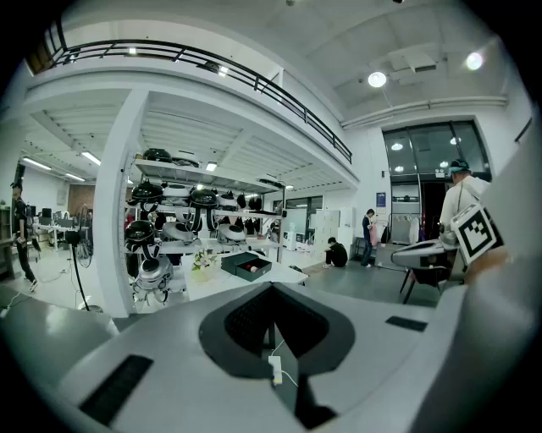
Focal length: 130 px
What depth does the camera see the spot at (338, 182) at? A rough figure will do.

~440 cm

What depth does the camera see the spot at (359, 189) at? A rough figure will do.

~392 cm

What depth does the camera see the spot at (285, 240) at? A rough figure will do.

~596 cm

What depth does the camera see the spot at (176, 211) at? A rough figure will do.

~108 cm

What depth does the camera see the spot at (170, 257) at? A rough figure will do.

~158 cm

